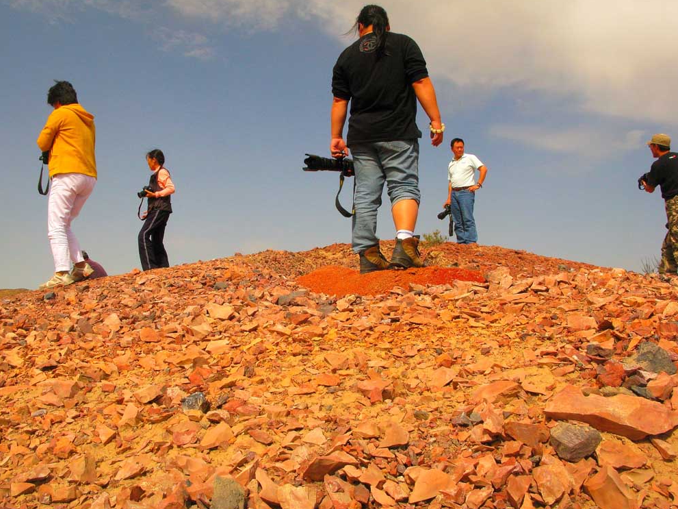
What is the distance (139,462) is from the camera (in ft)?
7.24

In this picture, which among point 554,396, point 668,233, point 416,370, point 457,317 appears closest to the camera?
point 554,396

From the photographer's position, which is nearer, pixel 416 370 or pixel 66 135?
pixel 416 370

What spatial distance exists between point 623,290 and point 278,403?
2474mm

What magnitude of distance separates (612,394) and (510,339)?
0.71 metres

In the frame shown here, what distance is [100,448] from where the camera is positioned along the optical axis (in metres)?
2.39

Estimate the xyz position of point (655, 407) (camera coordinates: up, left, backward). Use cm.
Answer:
(-58, -120, -210)

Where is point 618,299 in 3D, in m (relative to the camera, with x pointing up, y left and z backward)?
(-0.27, -1.71, -3.38)

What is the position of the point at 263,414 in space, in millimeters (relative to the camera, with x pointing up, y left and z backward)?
(-704, 334, -2426)

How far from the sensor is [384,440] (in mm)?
2120

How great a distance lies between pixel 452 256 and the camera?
7.56 metres

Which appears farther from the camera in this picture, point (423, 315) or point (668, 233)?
point (668, 233)

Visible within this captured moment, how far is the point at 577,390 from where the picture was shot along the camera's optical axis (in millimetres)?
2283

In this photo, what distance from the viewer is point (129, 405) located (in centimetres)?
264

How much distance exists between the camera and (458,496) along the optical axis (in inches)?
72.8

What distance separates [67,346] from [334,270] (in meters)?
2.53

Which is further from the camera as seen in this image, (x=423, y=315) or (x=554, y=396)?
(x=423, y=315)

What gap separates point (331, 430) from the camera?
7.40ft

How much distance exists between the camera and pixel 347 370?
2.75 m

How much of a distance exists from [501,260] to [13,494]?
6.25 metres

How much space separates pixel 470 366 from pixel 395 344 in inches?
20.9

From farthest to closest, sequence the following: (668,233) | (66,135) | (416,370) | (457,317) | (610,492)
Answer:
(668,233), (66,135), (457,317), (416,370), (610,492)

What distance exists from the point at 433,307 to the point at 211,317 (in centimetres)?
156
